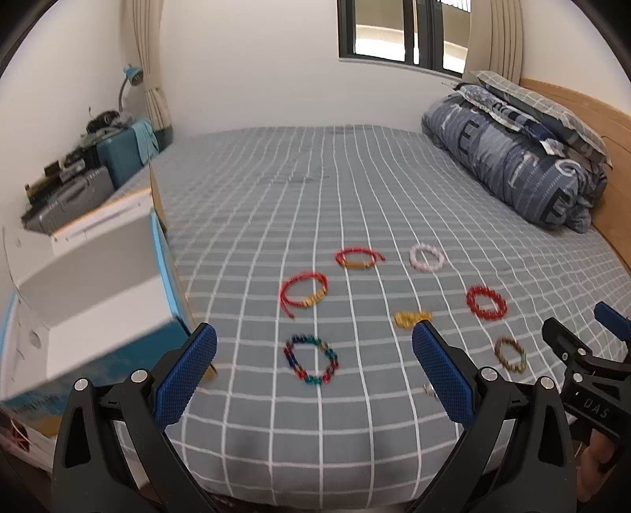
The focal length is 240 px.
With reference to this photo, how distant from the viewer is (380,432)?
190 millimetres

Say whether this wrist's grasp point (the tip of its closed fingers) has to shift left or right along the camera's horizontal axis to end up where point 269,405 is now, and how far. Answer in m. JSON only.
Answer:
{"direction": "left", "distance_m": 0.047}

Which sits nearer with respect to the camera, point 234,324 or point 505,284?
point 234,324

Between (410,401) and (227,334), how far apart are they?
0.235m

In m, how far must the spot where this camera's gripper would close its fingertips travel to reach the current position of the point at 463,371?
0.083

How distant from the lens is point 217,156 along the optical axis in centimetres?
91.6

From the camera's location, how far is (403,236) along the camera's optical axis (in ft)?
1.500

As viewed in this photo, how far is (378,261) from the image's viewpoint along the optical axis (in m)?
0.397

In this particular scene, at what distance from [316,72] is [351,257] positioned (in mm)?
1069

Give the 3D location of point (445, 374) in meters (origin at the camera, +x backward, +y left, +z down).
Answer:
(-0.074, -0.049, 0.043)

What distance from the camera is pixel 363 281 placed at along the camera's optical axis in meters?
0.359

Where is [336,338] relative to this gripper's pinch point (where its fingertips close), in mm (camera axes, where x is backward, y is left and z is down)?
(-156, -28, 62)

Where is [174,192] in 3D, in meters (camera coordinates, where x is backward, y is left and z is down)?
(-0.682, 0.459, -0.220)

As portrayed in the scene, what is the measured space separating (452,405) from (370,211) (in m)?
0.518

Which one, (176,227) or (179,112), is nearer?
(176,227)

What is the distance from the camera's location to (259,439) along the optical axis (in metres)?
0.187

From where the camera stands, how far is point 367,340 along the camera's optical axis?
0.281m

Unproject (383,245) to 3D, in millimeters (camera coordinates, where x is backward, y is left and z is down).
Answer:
(-434, -128, -26)

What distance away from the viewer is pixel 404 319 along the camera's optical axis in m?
0.303

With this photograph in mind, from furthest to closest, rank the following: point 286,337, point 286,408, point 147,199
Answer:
point 147,199, point 286,337, point 286,408

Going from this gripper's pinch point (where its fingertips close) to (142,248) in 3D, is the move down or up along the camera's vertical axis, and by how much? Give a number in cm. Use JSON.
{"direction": "up", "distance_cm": 5.3}

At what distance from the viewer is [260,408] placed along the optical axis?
21.4 cm

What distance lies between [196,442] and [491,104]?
118.2 cm

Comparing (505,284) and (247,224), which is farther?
(247,224)

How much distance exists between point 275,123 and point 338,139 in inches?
14.40

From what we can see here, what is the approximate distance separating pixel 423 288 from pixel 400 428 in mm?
217

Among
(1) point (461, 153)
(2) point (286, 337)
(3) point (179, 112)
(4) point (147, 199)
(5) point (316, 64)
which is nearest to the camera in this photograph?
(2) point (286, 337)
